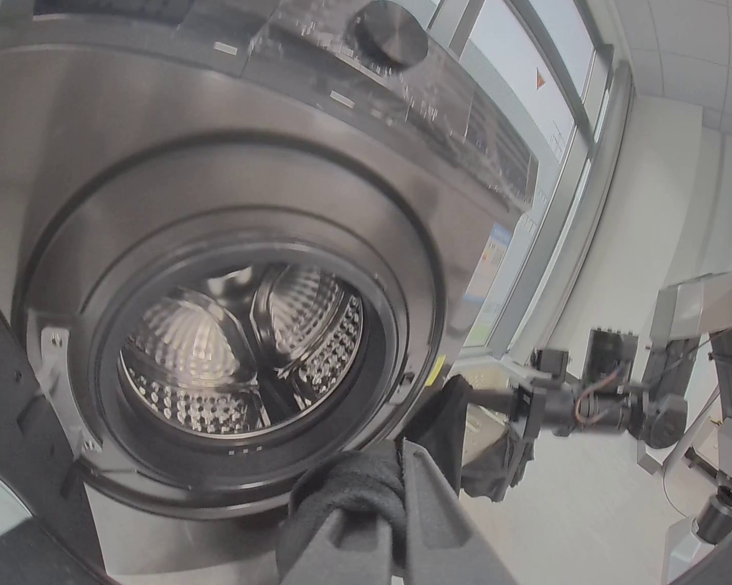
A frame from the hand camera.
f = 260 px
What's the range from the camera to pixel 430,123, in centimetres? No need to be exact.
~20 centimetres
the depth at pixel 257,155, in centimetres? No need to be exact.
~17 centimetres
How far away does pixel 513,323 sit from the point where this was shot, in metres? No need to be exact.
~1.85 metres
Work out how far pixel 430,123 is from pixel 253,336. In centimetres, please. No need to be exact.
~51 centimetres
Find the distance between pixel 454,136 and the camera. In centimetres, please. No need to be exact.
~22 centimetres
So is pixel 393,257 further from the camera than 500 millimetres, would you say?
No
